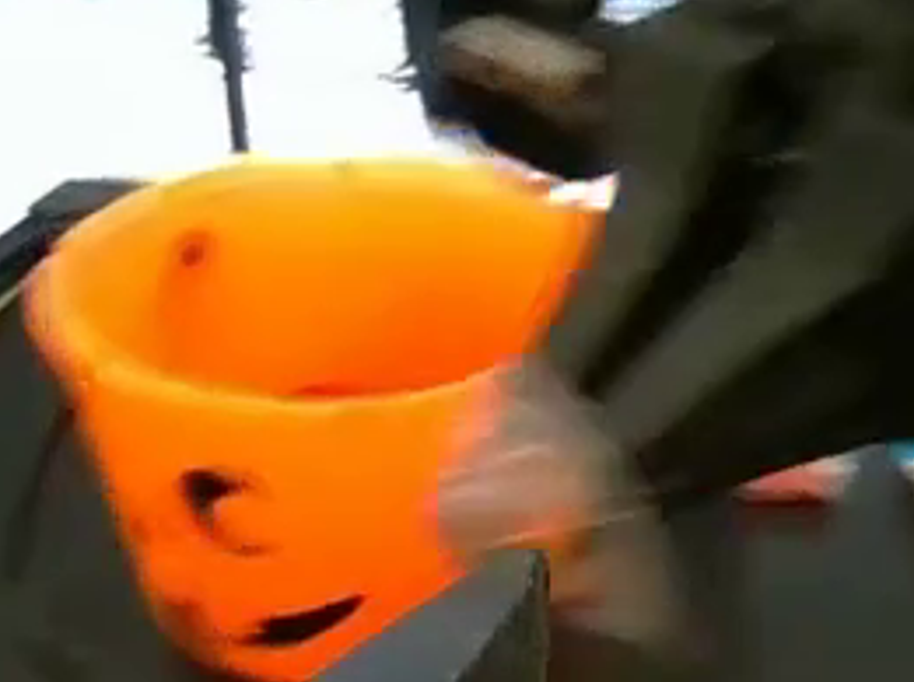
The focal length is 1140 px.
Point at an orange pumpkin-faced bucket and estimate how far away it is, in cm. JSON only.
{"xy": [281, 313], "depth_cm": 43.0}
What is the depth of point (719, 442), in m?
0.156
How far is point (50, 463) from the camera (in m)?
0.468
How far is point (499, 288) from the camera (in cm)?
42.3
